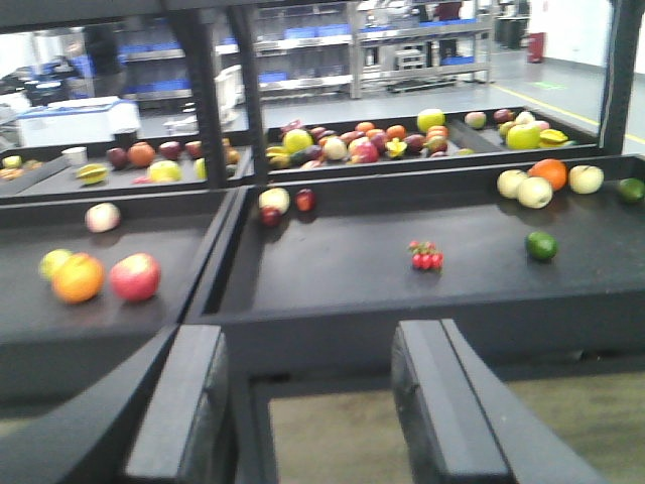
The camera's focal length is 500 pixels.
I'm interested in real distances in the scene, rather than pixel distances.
The segment joining the point at x=178, y=386 and the point at x=432, y=154 has a length of 176 centimetres.
The segment joining the point at x=277, y=323 and the point at x=102, y=419 has a length of 72 centimetres.
The segment joining the point at x=409, y=340 and the point at x=195, y=381 has a length of 5 centimetres.
In camera coordinates, the point at x=409, y=340 has a depth of 11 centimetres.
Between the point at x=102, y=419 and the point at x=140, y=241, the one lying at greater depth is the point at x=140, y=241.
